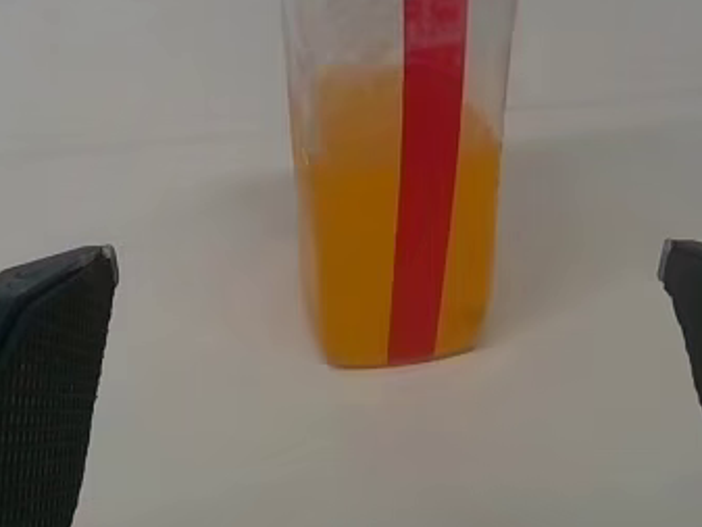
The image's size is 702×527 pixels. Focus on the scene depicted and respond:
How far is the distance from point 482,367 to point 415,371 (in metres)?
0.02

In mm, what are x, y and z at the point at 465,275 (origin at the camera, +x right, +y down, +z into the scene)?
(26, 3, 191)

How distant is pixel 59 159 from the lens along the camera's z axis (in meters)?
0.28

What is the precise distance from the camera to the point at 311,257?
18.9 centimetres

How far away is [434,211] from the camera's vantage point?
17.8 centimetres

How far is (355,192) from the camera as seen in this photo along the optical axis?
0.568ft

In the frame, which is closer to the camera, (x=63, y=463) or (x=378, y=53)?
(x=63, y=463)

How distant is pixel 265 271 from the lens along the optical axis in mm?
229

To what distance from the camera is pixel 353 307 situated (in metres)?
0.19

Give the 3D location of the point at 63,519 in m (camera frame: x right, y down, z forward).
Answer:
(-0.029, 0.025, 0.083)

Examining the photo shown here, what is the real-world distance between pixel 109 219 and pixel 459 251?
116mm

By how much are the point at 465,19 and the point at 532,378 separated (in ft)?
0.29

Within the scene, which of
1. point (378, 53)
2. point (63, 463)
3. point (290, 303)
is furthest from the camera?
point (290, 303)

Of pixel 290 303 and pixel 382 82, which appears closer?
pixel 382 82

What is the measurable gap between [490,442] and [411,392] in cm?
2.2

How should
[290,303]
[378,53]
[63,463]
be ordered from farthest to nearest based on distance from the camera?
[290,303], [378,53], [63,463]

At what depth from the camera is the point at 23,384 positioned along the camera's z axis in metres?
0.07

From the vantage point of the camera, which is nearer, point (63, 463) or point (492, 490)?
point (63, 463)

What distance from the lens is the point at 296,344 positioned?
0.683ft

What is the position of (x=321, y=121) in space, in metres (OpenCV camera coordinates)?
(-0.006, -0.029, 0.164)

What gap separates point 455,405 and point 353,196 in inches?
2.15

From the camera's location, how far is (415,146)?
0.17 m
